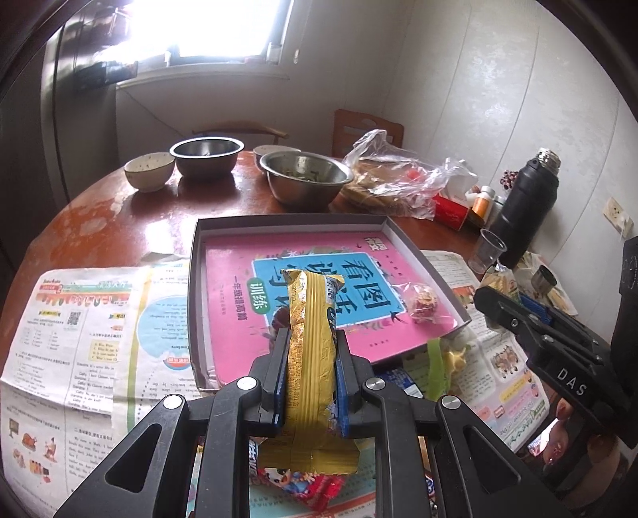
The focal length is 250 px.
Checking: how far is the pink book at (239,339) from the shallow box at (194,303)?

5.6 cm

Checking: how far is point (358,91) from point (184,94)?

95.8 cm

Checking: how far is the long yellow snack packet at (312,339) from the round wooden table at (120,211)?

45.0 cm

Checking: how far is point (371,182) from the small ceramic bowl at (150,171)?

42.2 cm

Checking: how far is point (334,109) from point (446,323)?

135.2 cm

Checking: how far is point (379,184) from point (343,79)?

110.3 cm

